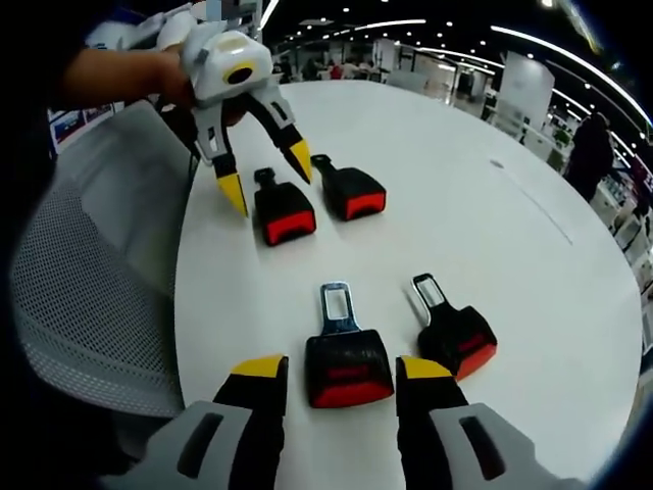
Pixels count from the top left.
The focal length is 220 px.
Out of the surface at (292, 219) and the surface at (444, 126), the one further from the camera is the surface at (444, 126).
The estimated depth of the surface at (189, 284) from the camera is eighteen centimetres.
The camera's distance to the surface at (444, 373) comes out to eight centimetres.
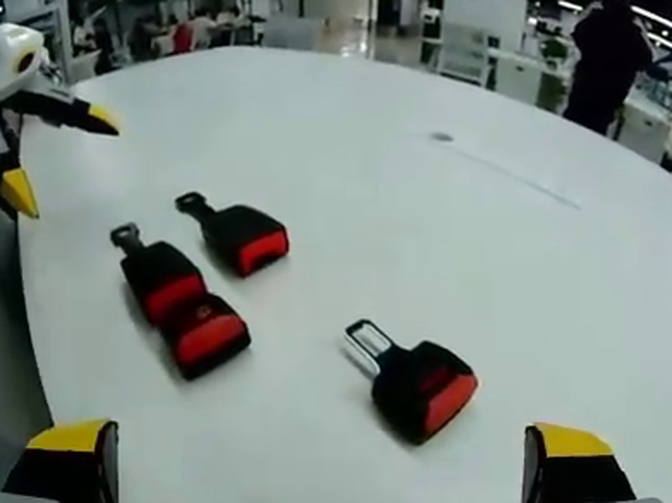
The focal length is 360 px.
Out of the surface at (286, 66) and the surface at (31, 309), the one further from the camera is the surface at (286, 66).
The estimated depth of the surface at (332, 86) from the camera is eighty-five centimetres.
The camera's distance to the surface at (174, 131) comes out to fifty-eight centimetres.
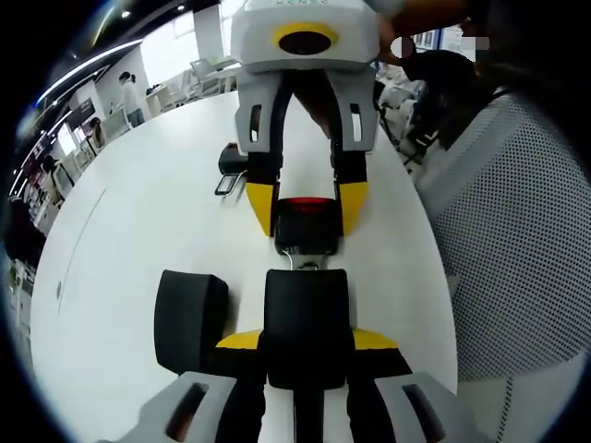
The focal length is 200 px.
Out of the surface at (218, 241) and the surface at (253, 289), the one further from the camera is the surface at (218, 241).
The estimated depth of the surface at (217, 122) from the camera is thirty-two centimetres.
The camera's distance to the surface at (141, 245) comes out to seventeen centimetres.
